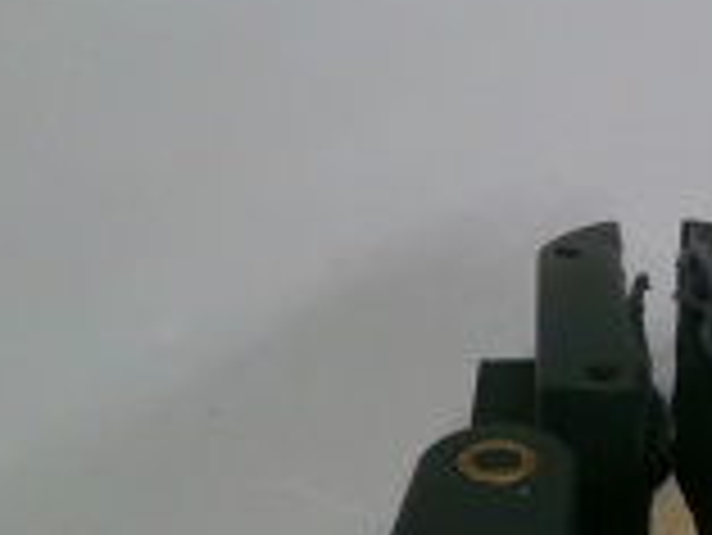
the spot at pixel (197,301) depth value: 12 cm
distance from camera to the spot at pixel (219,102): 13 cm
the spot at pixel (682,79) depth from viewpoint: 13 cm
